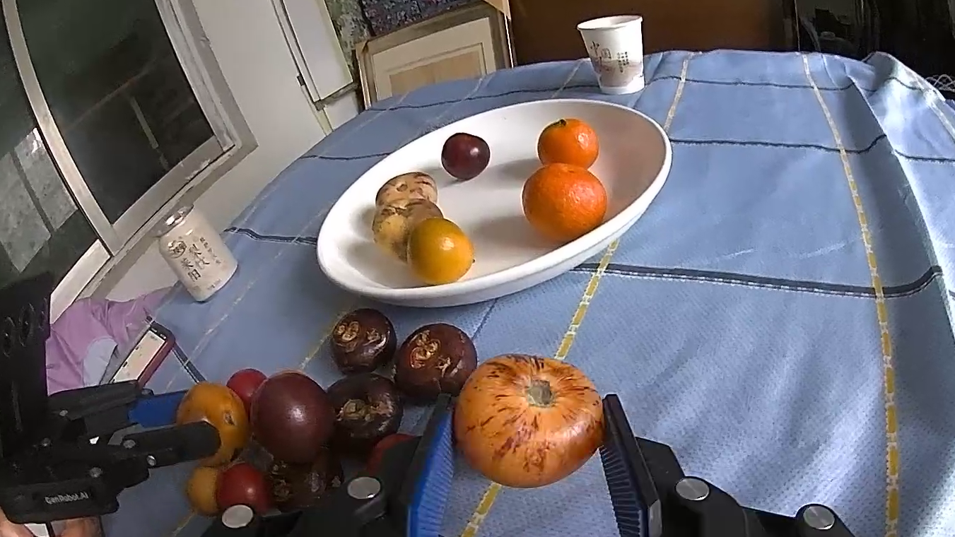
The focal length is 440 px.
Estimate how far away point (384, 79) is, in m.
1.421
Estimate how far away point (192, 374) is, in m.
0.279
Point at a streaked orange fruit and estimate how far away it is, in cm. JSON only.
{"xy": [529, 428], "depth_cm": 10.2}
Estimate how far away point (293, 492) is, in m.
0.160
